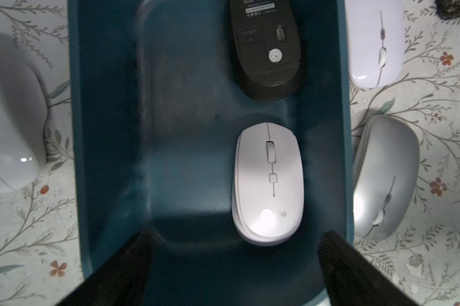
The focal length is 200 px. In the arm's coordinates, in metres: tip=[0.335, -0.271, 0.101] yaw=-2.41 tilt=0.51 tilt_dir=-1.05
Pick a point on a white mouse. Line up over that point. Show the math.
White mouse: pixel (267, 203)
Spot straight below the gripper: (221, 192)
Gap right in the picture ≈ 0.033 m
Gap up in the picture ≈ -0.002 m
Picture right, in the arm's axes = (cos(yaw), sin(yaw)) = (cos(-2.41), sin(-2.41)) = (-0.744, -0.668)
Picture up, in the arm's axes = (-sin(yaw), cos(yaw)) = (0.668, -0.744)
Move = gap right × picture right + gap up × picture up = 0.033 × (-0.744, -0.668) + (-0.002) × (0.668, -0.744) = (-0.026, -0.021) m
New position = tip + move = (0.335, -0.271) + (-0.026, -0.021) = (0.309, -0.292) m
Distance to move = √((-0.026)² + (-0.021)²) = 0.033 m
Lined up before moving (within 0.02 m)? 0.033 ≥ 0.02, so no
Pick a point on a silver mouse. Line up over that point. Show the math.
Silver mouse: pixel (387, 159)
Spot straight below the gripper: (221, 192)
Gap right in the picture ≈ 0.144 m
Gap up in the picture ≈ 0.028 m
Picture right, in the arm's axes = (cos(yaw), sin(yaw)) = (cos(-2.41), sin(-2.41)) = (-0.744, -0.668)
Picture up, in the arm's axes = (-sin(yaw), cos(yaw)) = (0.668, -0.744)
Move = gap right × picture right + gap up × picture up = 0.144 × (-0.744, -0.668) + 0.028 × (0.668, -0.744) = (-0.088, -0.117) m
New position = tip + move = (0.335, -0.271) + (-0.088, -0.117) = (0.247, -0.388) m
Distance to move = √((-0.088)² + (-0.117)²) = 0.146 m
Lined up before moving (within 0.02 m)? 0.146 ≥ 0.02, so no
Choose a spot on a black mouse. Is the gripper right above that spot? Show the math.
Black mouse: pixel (263, 28)
Spot straight below the gripper: (221, 192)
Gap right in the picture ≈ 0.031 m
Gap up in the picture ≈ 0.124 m
Picture right, in the arm's axes = (cos(yaw), sin(yaw)) = (cos(-2.41), sin(-2.41)) = (-0.744, -0.668)
Picture up, in the arm's axes = (-sin(yaw), cos(yaw)) = (0.668, -0.744)
Move = gap right × picture right + gap up × picture up = 0.031 × (-0.744, -0.668) + 0.124 × (0.668, -0.744) = (0.060, -0.113) m
New position = tip + move = (0.335, -0.271) + (0.060, -0.113) = (0.395, -0.384) m
Distance to move = √(0.060² + (-0.113)²) = 0.128 m
Lined up (within 0.02 m)? 0.128 ≥ 0.02, so no
